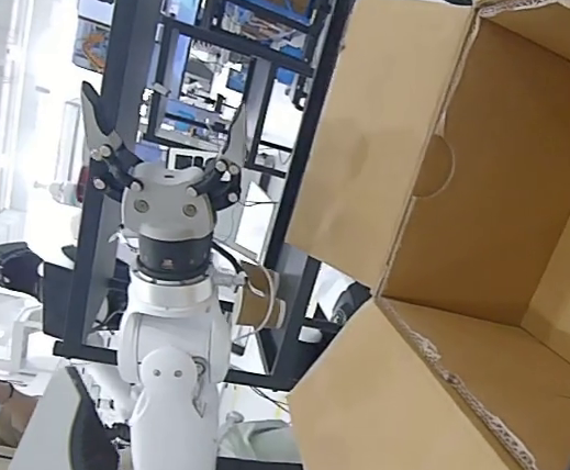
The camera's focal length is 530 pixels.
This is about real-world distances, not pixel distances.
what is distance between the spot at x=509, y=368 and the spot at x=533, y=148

approx 0.193 meters

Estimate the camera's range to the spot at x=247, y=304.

The camera is 0.965 meters from the spot at x=247, y=304.

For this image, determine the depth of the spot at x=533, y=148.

Somewhere near 0.425 meters.

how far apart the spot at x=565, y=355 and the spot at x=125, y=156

Roughly 0.396 meters in a straight line.

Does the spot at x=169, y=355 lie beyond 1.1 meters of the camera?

no

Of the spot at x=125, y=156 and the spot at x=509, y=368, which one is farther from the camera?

The more distant is the spot at x=125, y=156.

